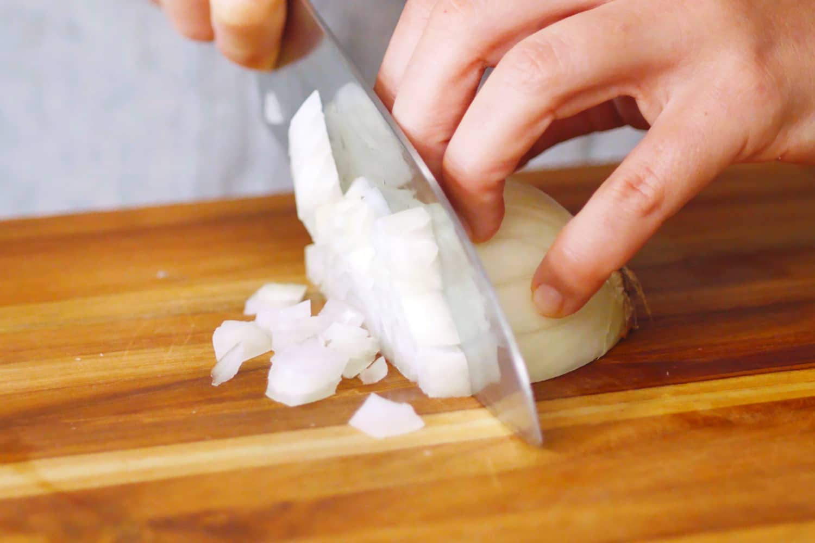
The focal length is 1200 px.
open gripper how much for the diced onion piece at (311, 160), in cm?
1.2 centimeters
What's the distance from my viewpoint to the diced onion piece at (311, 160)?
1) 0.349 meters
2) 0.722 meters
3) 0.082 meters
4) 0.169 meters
1)
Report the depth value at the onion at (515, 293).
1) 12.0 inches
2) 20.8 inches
1)
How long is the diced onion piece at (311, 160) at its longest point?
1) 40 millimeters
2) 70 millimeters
1)
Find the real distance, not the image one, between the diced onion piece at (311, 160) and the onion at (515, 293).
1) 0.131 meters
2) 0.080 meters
2)
